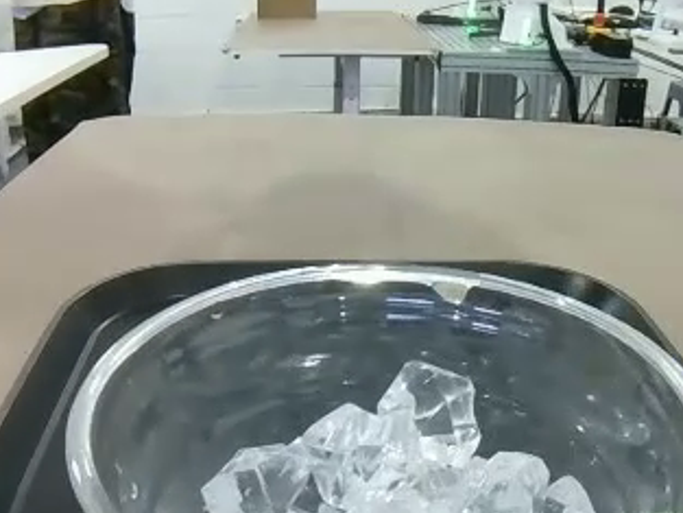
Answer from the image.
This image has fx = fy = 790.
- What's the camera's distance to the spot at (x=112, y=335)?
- 34.8 cm
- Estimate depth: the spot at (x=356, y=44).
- 228.4 cm
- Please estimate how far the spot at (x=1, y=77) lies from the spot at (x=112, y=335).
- 70.9 cm
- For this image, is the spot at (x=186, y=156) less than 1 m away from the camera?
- Yes
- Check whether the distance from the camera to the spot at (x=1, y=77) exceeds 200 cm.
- No
